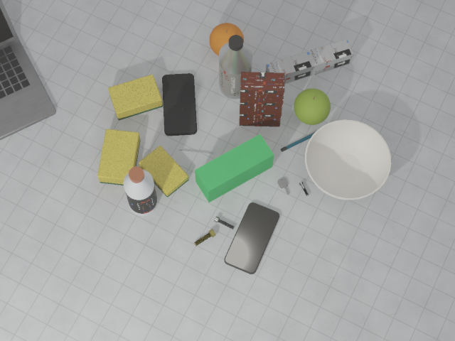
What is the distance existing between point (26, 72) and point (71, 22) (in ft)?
0.532

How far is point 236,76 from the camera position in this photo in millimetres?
1914

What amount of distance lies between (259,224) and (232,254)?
8.5 centimetres

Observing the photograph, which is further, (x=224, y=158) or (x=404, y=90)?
(x=404, y=90)

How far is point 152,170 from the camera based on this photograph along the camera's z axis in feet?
6.321

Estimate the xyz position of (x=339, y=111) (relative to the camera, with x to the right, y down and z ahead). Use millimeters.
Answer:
(245, -130, 2006)

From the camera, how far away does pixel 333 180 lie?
1941 mm

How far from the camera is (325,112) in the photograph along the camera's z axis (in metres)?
1.943

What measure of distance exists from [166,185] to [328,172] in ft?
1.132

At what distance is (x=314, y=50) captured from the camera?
200.7cm

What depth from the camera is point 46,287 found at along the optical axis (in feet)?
6.099

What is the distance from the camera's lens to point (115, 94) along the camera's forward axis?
77.86 inches

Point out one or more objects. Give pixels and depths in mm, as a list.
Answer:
- sponge (118, 155): 1924 mm
- bottle (233, 65): 1882 mm

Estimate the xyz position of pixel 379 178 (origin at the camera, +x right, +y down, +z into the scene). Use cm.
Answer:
(31.7, 1.7, 191.3)

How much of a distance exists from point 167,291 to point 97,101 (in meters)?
0.457

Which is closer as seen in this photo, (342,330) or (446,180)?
(342,330)

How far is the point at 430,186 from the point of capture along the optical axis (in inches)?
76.45
